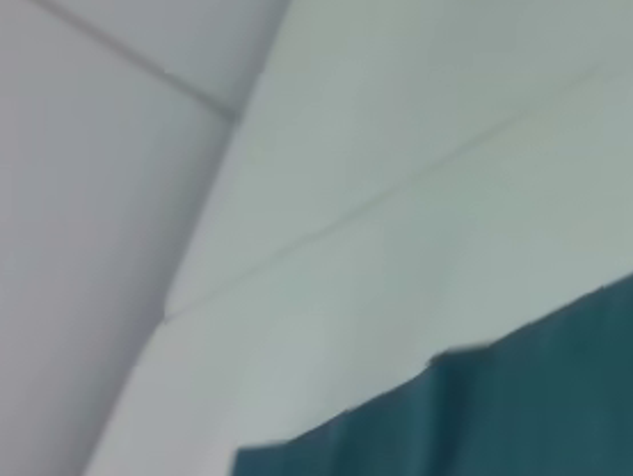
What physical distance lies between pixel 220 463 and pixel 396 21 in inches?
11.43

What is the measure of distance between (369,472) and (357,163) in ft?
0.842

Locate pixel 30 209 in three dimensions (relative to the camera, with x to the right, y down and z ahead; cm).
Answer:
(-19.8, -2.1, 100.0)

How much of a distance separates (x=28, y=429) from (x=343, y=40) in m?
0.340

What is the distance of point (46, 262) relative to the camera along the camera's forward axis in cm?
100.0

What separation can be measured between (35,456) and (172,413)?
167 mm

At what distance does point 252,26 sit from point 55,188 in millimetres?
206

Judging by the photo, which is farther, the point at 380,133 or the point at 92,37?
the point at 92,37

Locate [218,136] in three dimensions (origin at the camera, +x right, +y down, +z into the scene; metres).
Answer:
(-0.075, -0.078, 1.070)

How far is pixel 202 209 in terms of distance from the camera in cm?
105.6

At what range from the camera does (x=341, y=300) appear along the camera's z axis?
2.300 feet

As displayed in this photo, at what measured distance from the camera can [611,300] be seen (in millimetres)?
477

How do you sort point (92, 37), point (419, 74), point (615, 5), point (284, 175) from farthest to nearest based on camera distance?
1. point (92, 37)
2. point (284, 175)
3. point (419, 74)
4. point (615, 5)

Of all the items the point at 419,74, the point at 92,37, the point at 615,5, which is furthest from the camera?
the point at 92,37

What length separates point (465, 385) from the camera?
541mm

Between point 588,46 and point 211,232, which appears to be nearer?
point 588,46

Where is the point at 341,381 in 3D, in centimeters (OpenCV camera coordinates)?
(1.2, 6.7, 65.1)

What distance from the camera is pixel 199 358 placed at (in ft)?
2.822

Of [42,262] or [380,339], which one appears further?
[42,262]

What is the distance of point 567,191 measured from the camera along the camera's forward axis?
54.6 centimetres

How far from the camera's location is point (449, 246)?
0.619 meters

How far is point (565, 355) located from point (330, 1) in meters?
0.573

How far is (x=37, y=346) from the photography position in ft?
3.243
